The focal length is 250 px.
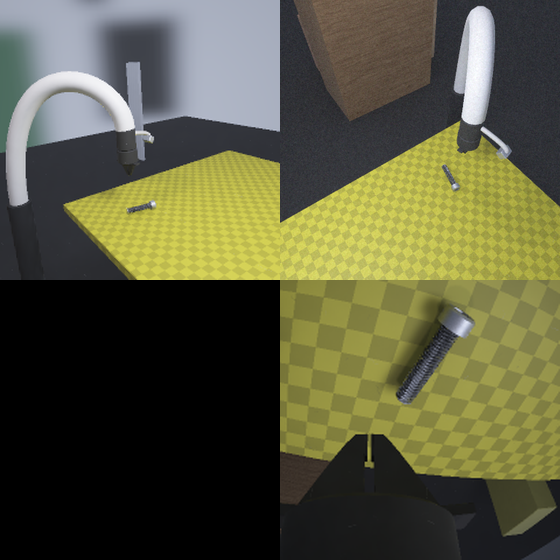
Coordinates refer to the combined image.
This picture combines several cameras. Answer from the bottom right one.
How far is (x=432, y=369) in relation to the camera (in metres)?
0.231

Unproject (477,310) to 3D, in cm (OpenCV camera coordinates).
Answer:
(5.8, -10.1, 22.2)

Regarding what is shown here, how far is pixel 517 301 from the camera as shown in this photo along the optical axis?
220 millimetres

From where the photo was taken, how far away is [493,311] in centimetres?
22.5

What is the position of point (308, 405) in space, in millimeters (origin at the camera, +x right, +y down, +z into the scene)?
(-126, -15, 266)

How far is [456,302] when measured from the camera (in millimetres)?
214

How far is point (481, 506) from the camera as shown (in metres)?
2.445

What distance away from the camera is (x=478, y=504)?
7.907ft

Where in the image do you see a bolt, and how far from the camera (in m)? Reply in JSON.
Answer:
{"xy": [436, 351], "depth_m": 0.221}

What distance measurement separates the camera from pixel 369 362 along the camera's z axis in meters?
0.243

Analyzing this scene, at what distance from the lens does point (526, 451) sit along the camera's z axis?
0.393 metres
